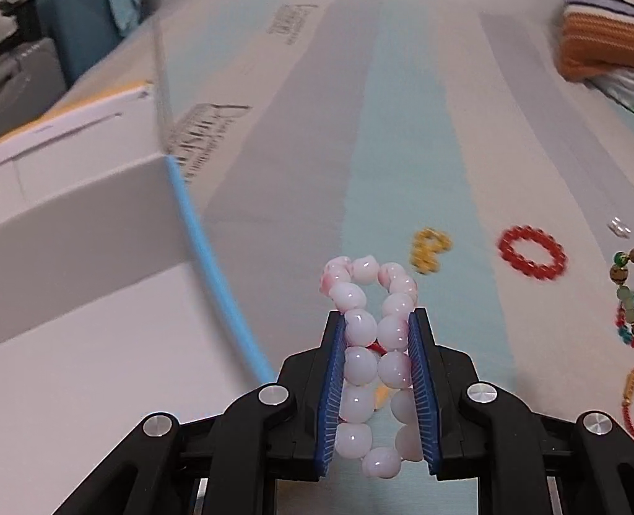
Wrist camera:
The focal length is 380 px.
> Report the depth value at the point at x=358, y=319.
5 inches
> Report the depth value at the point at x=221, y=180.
17 inches
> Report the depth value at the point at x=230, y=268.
14 inches
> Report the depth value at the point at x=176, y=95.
24 inches
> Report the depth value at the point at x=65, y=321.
12 inches
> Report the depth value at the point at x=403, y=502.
9 inches
